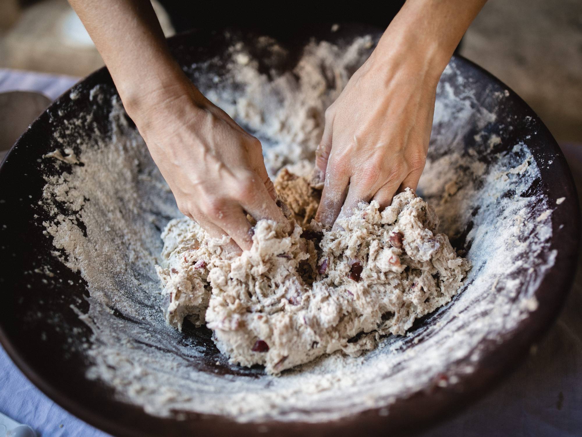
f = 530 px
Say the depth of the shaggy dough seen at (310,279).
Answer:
47 centimeters.
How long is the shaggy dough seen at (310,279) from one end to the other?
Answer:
25 centimeters.
